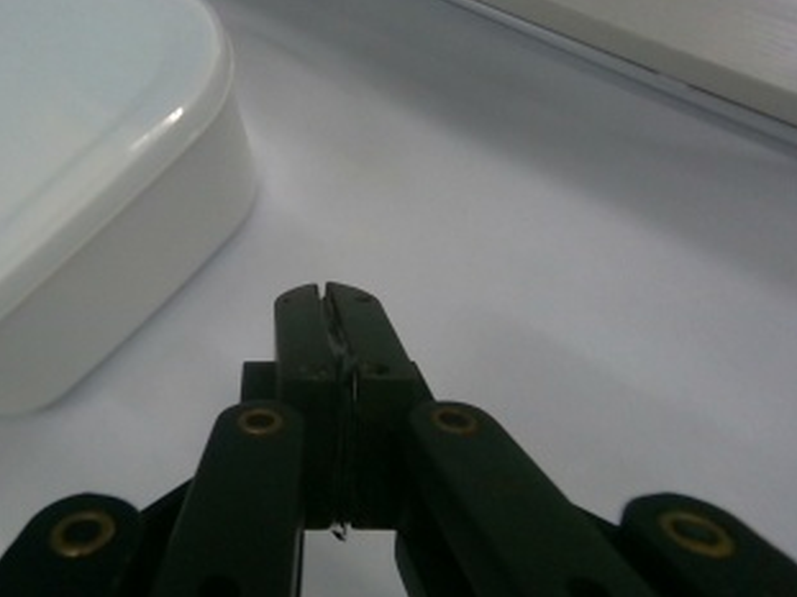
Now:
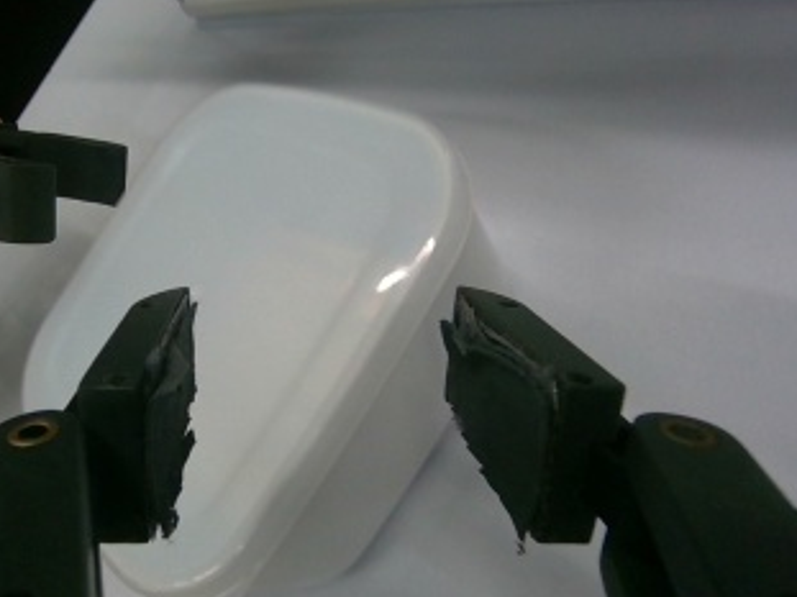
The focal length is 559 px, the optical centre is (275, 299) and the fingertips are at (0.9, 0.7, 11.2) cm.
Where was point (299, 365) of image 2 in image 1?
[26, 197]
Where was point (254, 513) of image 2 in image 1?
out of view
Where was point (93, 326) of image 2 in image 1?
out of view
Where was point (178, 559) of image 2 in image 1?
out of view
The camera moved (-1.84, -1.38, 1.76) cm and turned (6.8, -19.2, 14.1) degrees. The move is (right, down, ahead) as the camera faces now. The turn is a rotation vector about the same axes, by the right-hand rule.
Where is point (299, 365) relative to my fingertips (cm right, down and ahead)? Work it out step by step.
Match in image 1: (26, 197)
Lens distortion: small
Without the rotation = (26, 197) rotated by (-6.8, 19.2, -14.1) degrees = (220, 306)
Shift in x = 220 - 299 = -79 px
Pixels from centre = 220 - 275 = -55 px
Depth = (focal length * move right - pixels from centre * move ahead) / shift = (559 * (-1.84) - (-55) * 1.76) / (-79) = (-1028.56 - (-96.8)) / (-79) = -931.76 / (-79) = 11.8 cm
Right of the camera = (x - centre x) * depth / focal length = (299 - 275) * 11.8 / 559 = 0.5 cm
Down from the camera = (y - centre y) * depth / focal length = (365 - 299) * 11.8 / 559 = 1.4 cm
Offset = (right, down, depth) - fingertips = (0.5, 1.4, 11.8) - (0.9, 0.7, 11.2) = (-0.4, 0.7, 0.6) cm
Between the fingers? yes
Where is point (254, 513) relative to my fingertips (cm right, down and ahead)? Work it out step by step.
Match in image 1: out of view, so can't triangulate
Depth by eye ≈ 11.1 cm
Right of the camera = (x - centre x) * depth / focal length = (254 - 275) * 11.1 / 559 = -0.4 cm
Down from the camera = (y - centre y) * depth / focal length = (513 - 299) * 11.1 / 559 = 4.2 cm
Offset = (right, down, depth) - fingertips = (-0.4, 4.2, 11.1) - (0.9, 0.7, 11.2) = (-1.3, 3.5, -0.1) cm
Between the fingers? no
